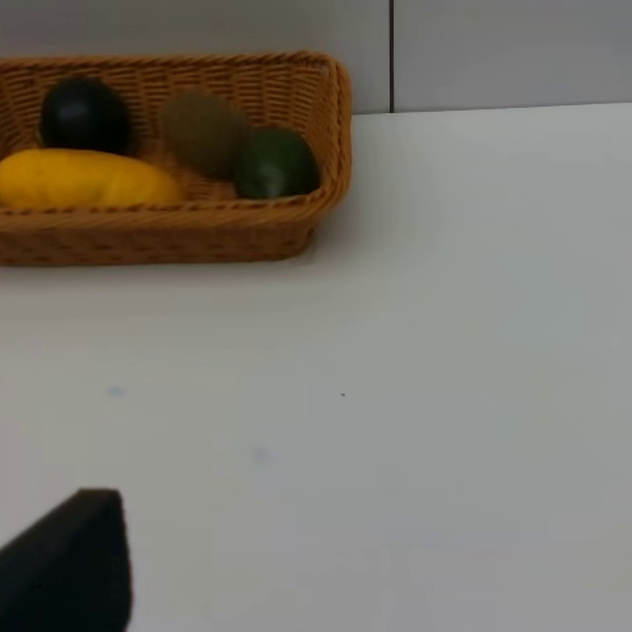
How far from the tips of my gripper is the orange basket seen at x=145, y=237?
0.400 metres.
